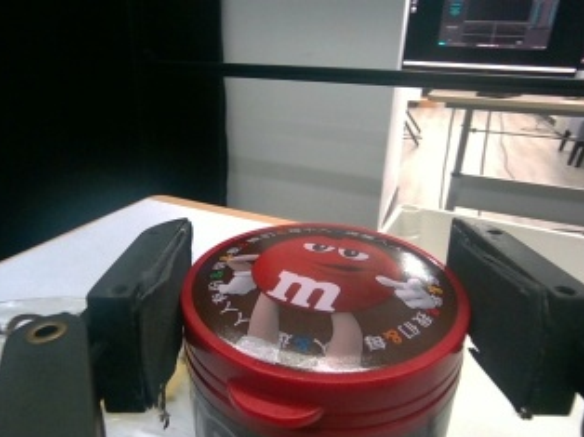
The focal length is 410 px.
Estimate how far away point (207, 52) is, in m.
1.356
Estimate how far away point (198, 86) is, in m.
1.342
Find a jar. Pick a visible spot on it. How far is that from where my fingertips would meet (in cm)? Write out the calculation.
Where the fingertips would meet: pixel (315, 246), depth ≈ 11.2 cm
Jar: pixel (326, 313), depth ≈ 6.9 cm
Forward = object depth - fingertip depth = 6.9 - 11.2 = -4.3 cm
Right of the fingertips ≈ -0.2 cm
Down from the fingertips ≈ 0.9 cm
Total distance = √(forward² + right² + down²) = √((-4.3)² + (-0.2)² + 0.9²) = 4.4 cm
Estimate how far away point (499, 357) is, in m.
0.075
